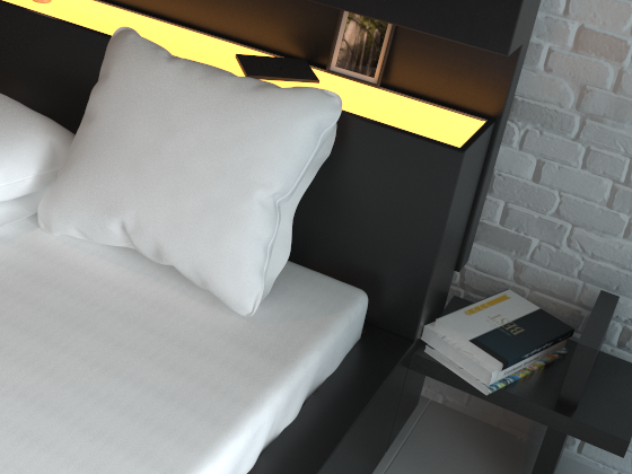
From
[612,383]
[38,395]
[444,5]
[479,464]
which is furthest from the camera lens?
[479,464]

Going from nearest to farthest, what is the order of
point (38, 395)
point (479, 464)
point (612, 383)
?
point (38, 395) < point (612, 383) < point (479, 464)

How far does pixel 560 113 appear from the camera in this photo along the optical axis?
2.10 metres

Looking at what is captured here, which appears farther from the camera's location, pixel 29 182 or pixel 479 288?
pixel 479 288

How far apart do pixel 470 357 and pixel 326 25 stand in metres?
0.76

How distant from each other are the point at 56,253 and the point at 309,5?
0.76 metres

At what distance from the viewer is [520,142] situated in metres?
2.15

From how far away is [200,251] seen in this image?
72.2 inches

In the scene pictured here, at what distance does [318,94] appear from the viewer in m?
1.90

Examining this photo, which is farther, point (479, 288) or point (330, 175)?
point (479, 288)

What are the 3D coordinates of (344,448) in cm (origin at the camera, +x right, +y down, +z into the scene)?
(5, 38, 182)

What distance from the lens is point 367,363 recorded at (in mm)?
1998

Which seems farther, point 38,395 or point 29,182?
point 29,182

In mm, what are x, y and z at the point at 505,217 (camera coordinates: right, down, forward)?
(415, -45, 2234)

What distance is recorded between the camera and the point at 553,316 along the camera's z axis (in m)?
2.21

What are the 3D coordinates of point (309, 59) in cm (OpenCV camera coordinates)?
(-1, -39, 220)

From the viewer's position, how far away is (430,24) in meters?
1.94

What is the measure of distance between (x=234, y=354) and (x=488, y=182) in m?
0.74

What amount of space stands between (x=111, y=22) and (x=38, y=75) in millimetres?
211

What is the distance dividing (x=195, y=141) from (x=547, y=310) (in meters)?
0.92

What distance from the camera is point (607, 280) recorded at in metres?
2.19

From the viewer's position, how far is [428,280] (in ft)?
6.66

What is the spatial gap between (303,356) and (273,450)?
18cm
